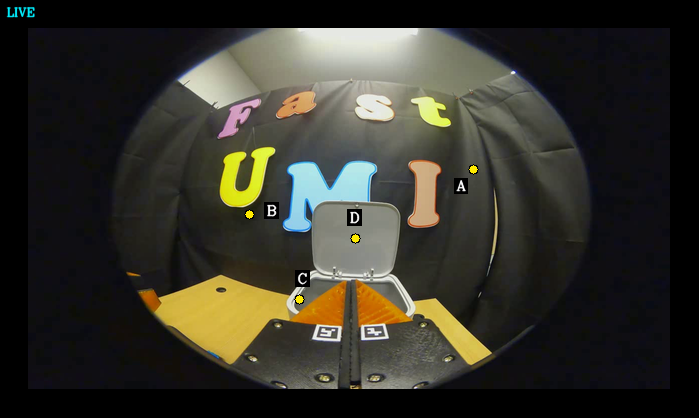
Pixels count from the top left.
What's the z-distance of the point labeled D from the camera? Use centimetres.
approx. 34.6 cm
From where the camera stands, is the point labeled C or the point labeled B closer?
the point labeled C
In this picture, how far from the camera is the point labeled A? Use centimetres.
approx. 55.6 cm
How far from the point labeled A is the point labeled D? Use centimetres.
approx. 67.3 cm
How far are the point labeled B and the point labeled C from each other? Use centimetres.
approx. 51.6 cm
